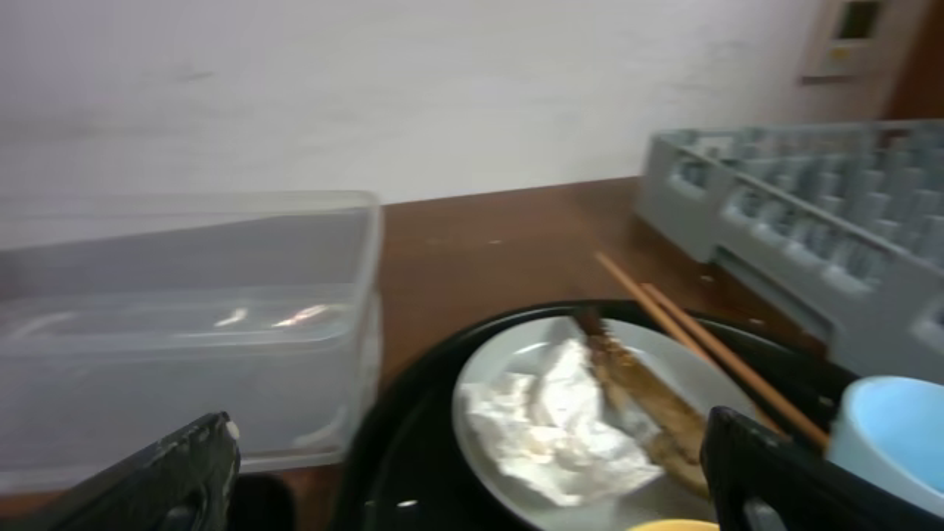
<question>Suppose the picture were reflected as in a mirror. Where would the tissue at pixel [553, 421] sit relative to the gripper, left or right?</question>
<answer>Left</answer>
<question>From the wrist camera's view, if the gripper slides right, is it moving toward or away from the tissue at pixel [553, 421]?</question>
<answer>Toward</answer>
